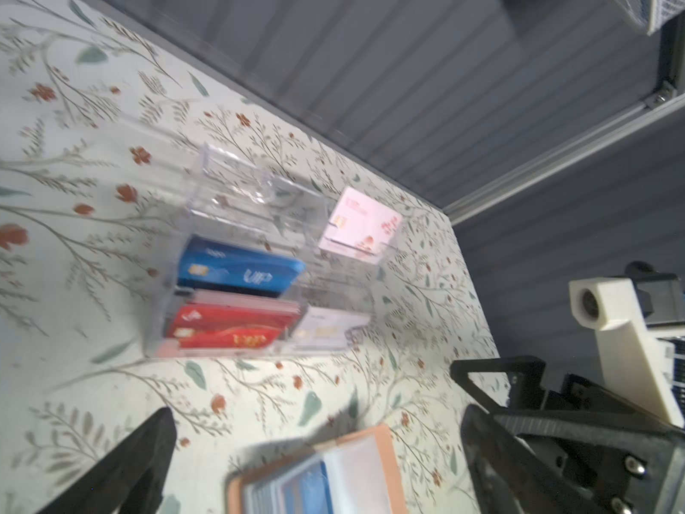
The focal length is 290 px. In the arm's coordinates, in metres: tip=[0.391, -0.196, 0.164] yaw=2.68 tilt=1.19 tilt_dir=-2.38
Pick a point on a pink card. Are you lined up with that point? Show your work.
Pink card: at (363, 223)
Spot straight below the gripper: (164, 446)
Error right in the image ≈ 0.105 m
Error up in the image ≈ 0.168 m
Image right, in the arm's axes = (cos(yaw), sin(yaw)) = (cos(2.68), sin(2.68)) = (-0.895, 0.445)
Image up, in the arm's axes = (-sin(yaw), cos(yaw)) = (-0.445, -0.895)
Move = error right * image right + error up * image up = 0.105 * (-0.895, 0.445) + 0.168 * (-0.445, -0.895) = (-0.169, -0.104) m
Goal = tip + move = (0.391, -0.196) + (-0.169, -0.104) = (0.222, -0.300) m
Length of the move = sqrt((-0.169)^2 + (-0.104)^2) = 0.198 m
Lined up (within 0.02 m)? 0.198 >= 0.02, so no
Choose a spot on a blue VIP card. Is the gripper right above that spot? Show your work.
Blue VIP card: at (220, 266)
Spot straight below the gripper: (164, 446)
Error right in the image ≈ -0.009 m (measured parallel to the ground, though from here the point appears right of the landing spot)
Error up in the image ≈ 0.096 m
Image right, in the arm's axes = (cos(yaw), sin(yaw)) = (cos(2.68), sin(2.68)) = (-0.895, 0.445)
Image up, in the arm's axes = (-sin(yaw), cos(yaw)) = (-0.445, -0.895)
Move = error right * image right + error up * image up = -0.009 * (-0.895, 0.445) + 0.096 * (-0.445, -0.895) = (-0.035, -0.090) m
Goal = tip + move = (0.391, -0.196) + (-0.035, -0.090) = (0.356, -0.286) m
Length of the move = sqrt((-0.035)^2 + (-0.090)^2) = 0.097 m
Lined up (within 0.02 m)? 0.097 >= 0.02, so no
